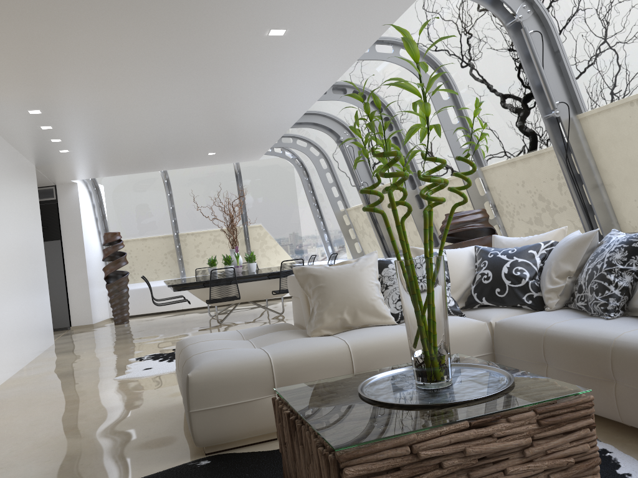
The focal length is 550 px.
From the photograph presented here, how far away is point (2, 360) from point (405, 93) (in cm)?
570

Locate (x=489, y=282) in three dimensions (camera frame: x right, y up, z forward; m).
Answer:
(1.15, -0.30, 3.72)

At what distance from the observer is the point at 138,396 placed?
451 cm

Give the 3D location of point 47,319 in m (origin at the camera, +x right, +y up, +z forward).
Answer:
(-4.23, -1.26, 8.62)

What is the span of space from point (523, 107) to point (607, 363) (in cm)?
355

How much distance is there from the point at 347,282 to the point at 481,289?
925 millimetres

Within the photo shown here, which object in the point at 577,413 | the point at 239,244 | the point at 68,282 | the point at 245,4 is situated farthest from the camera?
the point at 239,244

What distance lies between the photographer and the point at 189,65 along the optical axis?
17.3 ft

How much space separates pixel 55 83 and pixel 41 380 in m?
3.02

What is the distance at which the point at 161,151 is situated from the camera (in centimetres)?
901

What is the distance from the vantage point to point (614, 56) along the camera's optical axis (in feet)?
14.3

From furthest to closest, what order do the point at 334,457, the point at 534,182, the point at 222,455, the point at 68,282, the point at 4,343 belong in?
the point at 68,282
the point at 4,343
the point at 534,182
the point at 222,455
the point at 334,457

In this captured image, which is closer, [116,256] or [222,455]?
[222,455]

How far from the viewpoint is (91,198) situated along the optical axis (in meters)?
11.8

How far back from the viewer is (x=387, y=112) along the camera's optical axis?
25.6ft

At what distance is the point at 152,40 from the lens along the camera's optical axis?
4583 millimetres

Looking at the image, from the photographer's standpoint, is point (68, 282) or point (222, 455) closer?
point (222, 455)

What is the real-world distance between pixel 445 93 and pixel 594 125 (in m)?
2.15

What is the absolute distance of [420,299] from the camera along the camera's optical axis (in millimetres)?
2166

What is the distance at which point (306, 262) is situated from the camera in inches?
500

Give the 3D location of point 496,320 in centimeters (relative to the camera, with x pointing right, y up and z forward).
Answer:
(111, -51, 345)

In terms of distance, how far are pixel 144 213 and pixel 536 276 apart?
10.1 m
